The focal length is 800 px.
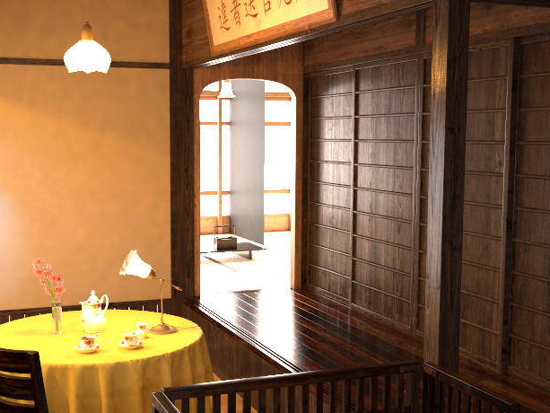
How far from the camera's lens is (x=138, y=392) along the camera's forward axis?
4.14 m

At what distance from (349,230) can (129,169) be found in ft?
6.36

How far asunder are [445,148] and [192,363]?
6.59 feet

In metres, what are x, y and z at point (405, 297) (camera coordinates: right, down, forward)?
(0.95, 0.67, 5.87)

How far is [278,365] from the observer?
5044 mm

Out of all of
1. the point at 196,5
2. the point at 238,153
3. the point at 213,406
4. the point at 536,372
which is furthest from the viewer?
the point at 238,153

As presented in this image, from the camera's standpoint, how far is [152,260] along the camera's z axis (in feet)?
22.6

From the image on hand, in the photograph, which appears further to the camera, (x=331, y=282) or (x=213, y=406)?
(x=331, y=282)

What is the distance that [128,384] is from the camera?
415 cm

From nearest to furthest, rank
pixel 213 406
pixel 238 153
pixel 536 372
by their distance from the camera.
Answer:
1. pixel 213 406
2. pixel 536 372
3. pixel 238 153

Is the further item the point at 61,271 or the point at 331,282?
the point at 331,282

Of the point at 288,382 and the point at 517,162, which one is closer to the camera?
the point at 288,382

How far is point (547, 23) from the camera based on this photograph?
4.42 meters

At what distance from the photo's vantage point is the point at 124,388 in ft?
13.6

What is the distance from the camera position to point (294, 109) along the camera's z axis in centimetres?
734

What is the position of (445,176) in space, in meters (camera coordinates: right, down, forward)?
(0.71, -0.12, 3.36)

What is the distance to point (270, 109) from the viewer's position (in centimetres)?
1640

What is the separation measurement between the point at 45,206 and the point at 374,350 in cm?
297

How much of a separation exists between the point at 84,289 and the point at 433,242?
159 inches

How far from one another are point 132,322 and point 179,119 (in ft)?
7.91

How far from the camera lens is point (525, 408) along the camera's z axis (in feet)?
14.0

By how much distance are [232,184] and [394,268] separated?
5.74 metres

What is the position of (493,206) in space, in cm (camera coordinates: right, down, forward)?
(132, 0, 490)
